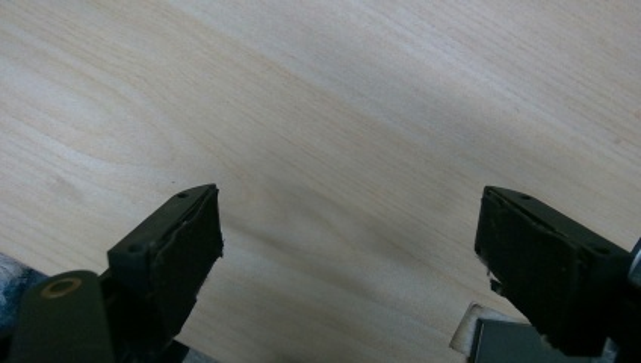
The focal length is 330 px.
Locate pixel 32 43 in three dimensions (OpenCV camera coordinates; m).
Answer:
(-0.099, -0.048, 0.113)

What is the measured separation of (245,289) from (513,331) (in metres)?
0.100

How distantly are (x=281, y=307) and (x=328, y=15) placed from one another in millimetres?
105

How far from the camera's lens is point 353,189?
11.8cm

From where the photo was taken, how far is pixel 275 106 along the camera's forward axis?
0.378ft

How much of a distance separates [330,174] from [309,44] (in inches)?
1.80

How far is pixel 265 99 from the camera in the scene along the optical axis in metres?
0.115

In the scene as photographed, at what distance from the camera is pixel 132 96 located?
11.5 centimetres

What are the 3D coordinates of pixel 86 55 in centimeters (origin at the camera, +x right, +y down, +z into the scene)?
(-8.1, -4.4, 11.3)

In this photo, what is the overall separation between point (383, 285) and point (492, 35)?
0.316 ft

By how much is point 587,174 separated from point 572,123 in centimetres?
2.0

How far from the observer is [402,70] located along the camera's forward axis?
11.4 centimetres

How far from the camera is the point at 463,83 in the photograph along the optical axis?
0.115 meters

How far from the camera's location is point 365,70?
0.114 metres

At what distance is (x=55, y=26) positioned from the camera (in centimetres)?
11.3

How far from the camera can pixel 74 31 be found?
113 millimetres

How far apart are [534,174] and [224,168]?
111mm

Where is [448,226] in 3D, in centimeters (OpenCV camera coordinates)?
(4.7, 1.6, 11.9)
